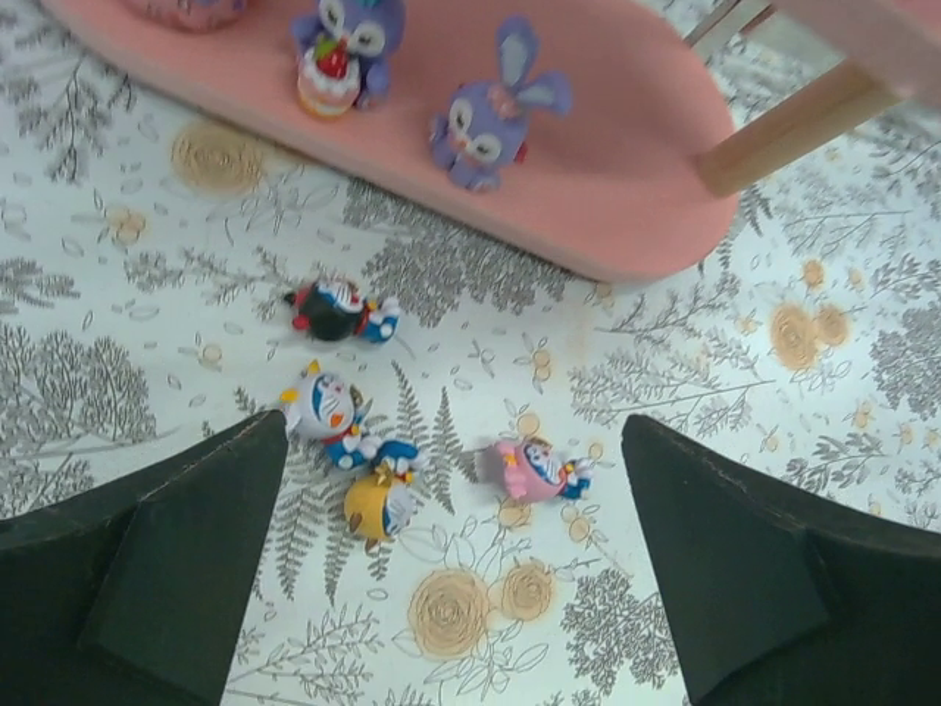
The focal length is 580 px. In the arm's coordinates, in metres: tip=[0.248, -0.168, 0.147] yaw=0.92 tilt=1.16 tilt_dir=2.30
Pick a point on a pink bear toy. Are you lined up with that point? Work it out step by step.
Pink bear toy: at (537, 477)
Going straight down, the gripper lands at: (355, 456)
Gap right in the image ~ 0.082 m
Gap up in the image ~ -0.008 m
Image right, in the arm's axes = (cos(yaw), sin(yaw)) = (cos(0.92), sin(0.92)) = (0.606, 0.796)
Image up, in the arm's axes = (-sin(yaw), cos(yaw)) = (-0.796, 0.606)
Move = gap right * image right + gap up * image up = 0.082 * (0.606, 0.796) + (-0.008) * (-0.796, 0.606) = (0.056, 0.060) m
Goal = tip + move = (0.248, -0.168) + (0.056, 0.060) = (0.304, -0.108) m
Distance to move = sqrt(0.056**2 + 0.060**2) = 0.082 m
Lined up (within 0.02 m)? 0.082 >= 0.02, so no
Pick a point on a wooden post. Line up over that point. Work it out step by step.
Wooden post: at (838, 102)
Going straight down, the gripper lands at: (355, 456)
Gap right in the image ~ 0.191 m
Gap up in the image ~ 0.158 m
Image right, in the arm's axes = (cos(yaw), sin(yaw)) = (cos(0.92), sin(0.92)) = (0.606, 0.796)
Image up, in the arm's axes = (-sin(yaw), cos(yaw)) = (-0.796, 0.606)
Move = gap right * image right + gap up * image up = 0.191 * (0.606, 0.796) + 0.158 * (-0.796, 0.606) = (-0.010, 0.248) m
Goal = tip + move = (0.248, -0.168) + (-0.010, 0.248) = (0.238, 0.080) m
Distance to move = sqrt((-0.010)**2 + 0.248**2) = 0.248 m
Lined up before the move (within 0.02 m)? 0.248 >= 0.02, so no
